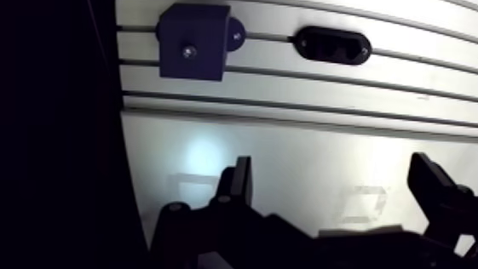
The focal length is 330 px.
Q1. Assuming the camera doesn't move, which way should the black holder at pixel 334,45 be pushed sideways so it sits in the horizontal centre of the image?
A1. left

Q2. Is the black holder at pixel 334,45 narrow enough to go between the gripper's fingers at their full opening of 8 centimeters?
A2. yes

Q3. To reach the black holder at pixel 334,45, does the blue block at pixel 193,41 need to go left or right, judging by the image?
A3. right

